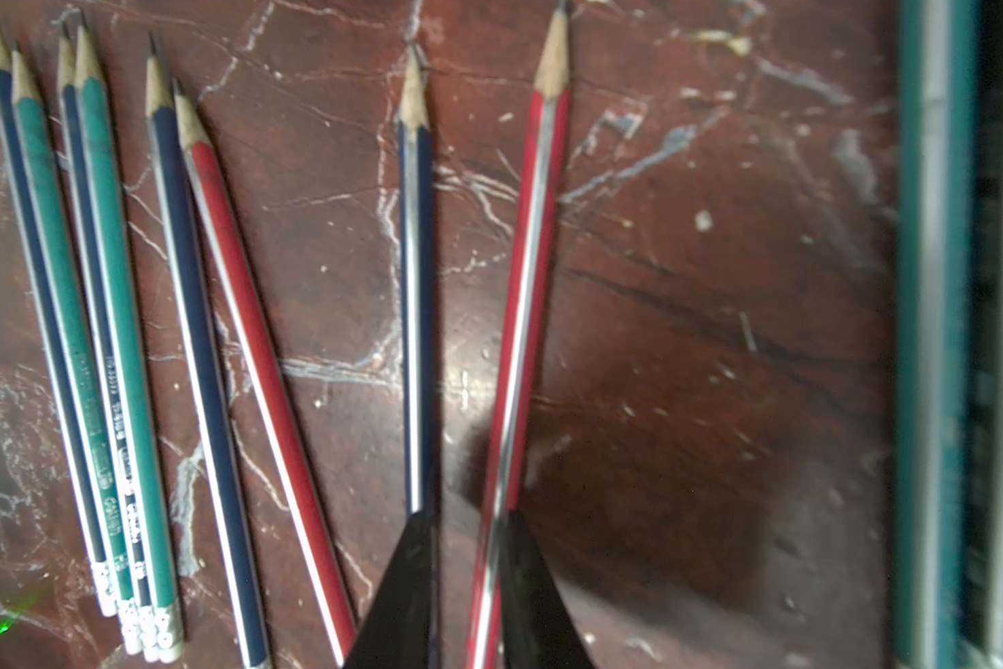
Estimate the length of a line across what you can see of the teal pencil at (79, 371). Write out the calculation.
Actual span ~ 16.6 cm
Opposite edges: (16, 48), (125, 600)
Apparent span = sqrt((125 - 16)**2 + (600 - 48)**2) = 563 px
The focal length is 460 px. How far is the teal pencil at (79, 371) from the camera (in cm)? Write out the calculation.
Distance from the camera = focal length * actual span / apparent span = 460 * 16.6 / 563 = 13.6 cm
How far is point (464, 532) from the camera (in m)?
0.11
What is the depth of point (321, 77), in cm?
10.5
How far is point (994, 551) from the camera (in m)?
0.07
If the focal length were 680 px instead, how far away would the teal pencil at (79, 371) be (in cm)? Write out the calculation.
Distance from the camera = focal length * actual span / apparent span = 680 * 16.6 / 563 = 20.0 cm
